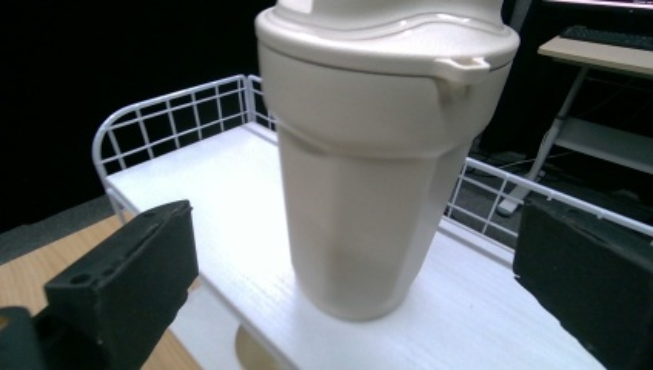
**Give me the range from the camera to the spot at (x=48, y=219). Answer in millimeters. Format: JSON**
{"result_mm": 1420}

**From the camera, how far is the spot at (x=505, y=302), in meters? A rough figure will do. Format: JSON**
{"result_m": 0.19}

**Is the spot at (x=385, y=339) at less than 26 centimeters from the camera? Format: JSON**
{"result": true}

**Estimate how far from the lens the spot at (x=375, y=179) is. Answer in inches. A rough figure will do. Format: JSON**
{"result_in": 5}

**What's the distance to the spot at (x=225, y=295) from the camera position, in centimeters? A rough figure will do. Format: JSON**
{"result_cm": 19}

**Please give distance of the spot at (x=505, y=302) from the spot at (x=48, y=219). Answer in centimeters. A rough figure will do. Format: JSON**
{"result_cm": 178}

